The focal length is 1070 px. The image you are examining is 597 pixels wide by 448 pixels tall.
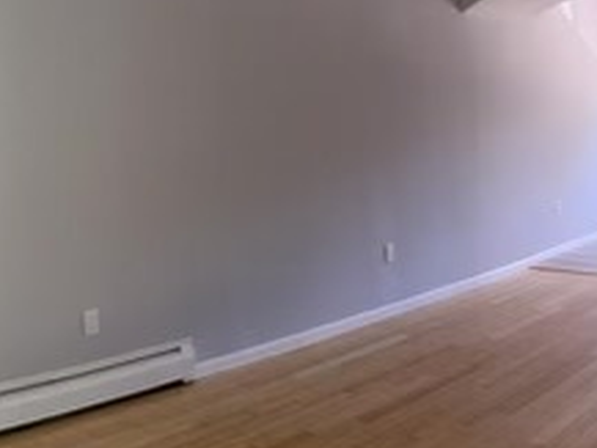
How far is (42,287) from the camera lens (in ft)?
15.1

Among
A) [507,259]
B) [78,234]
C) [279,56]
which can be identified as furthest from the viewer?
[507,259]

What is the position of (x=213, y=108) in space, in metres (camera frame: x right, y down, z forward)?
(-0.43, -0.58, 5.39)

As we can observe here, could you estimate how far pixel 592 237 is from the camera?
34.1 ft

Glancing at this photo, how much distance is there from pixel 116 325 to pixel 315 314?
4.97 feet

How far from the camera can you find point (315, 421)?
453cm

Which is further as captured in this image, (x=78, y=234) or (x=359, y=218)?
(x=359, y=218)

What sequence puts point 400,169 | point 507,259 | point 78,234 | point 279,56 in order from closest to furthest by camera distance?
point 78,234 < point 279,56 < point 400,169 < point 507,259

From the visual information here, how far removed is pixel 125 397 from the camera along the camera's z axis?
4882 mm

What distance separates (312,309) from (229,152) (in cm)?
113

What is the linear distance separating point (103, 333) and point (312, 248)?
1598 millimetres

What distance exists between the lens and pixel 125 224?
4936 mm

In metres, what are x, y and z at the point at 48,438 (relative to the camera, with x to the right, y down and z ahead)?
(-1.03, 0.88, 4.37)

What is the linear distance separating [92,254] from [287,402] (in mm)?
1103

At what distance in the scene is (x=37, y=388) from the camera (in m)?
4.56

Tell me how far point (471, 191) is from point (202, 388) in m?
3.35

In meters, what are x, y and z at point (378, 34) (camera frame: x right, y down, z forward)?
(0.48, -1.17, 6.62)

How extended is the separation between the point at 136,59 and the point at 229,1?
740 mm

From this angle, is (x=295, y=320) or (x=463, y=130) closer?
(x=295, y=320)

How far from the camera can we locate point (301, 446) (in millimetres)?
4197

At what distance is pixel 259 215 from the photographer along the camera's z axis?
18.6 ft

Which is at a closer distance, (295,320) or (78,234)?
(78,234)

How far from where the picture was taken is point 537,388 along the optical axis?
16.3 ft
